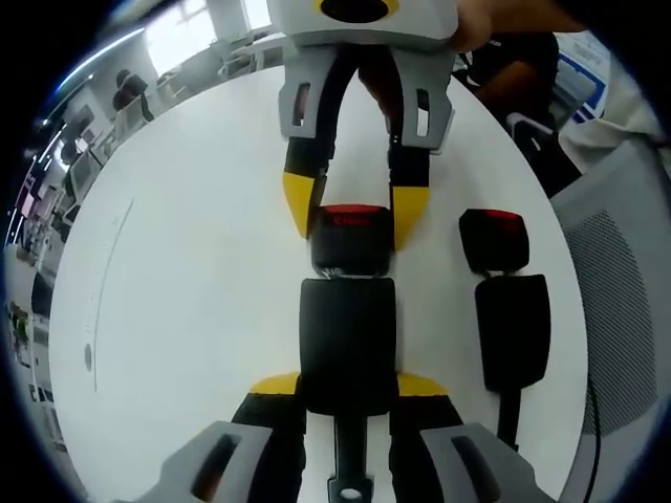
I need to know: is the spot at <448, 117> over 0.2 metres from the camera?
Nope
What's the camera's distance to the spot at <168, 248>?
0.170 metres
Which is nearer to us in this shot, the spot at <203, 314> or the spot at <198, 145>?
The spot at <203, 314>
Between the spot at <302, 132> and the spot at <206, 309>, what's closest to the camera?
The spot at <302, 132>
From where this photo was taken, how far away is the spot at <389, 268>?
0.152 metres
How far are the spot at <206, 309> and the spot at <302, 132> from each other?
0.143 metres
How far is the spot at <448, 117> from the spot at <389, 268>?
0.105 metres
